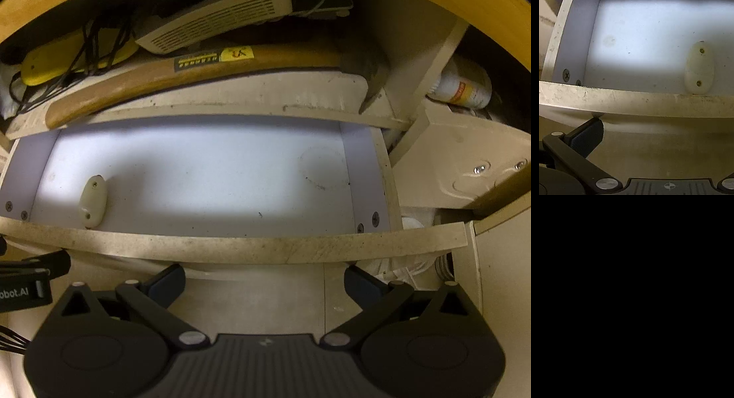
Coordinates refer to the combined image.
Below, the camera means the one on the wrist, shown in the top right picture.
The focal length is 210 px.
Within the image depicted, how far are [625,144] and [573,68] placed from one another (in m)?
0.097

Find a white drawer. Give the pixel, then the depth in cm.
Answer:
[642, 100], 12.7 cm

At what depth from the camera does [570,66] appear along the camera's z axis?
8.39 inches

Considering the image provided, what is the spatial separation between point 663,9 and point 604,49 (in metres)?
0.092

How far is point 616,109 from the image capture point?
0.420 feet

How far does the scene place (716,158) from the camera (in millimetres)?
204

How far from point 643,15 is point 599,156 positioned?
178 mm

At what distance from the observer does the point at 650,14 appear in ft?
0.843

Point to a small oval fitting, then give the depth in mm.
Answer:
(698,67), 207 mm

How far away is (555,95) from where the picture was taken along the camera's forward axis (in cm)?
13.1

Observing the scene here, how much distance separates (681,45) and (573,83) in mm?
129

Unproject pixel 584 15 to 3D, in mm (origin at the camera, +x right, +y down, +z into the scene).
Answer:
(-63, -94, 234)

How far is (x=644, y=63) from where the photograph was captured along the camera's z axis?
242 mm

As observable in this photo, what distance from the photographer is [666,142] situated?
218mm

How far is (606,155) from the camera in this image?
22.5cm

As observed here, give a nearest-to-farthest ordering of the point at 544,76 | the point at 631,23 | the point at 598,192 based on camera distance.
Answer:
the point at 598,192, the point at 544,76, the point at 631,23

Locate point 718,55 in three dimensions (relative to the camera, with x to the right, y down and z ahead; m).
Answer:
(0.094, -0.048, 0.230)

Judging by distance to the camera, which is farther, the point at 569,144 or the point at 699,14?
the point at 699,14

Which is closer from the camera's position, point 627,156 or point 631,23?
point 627,156
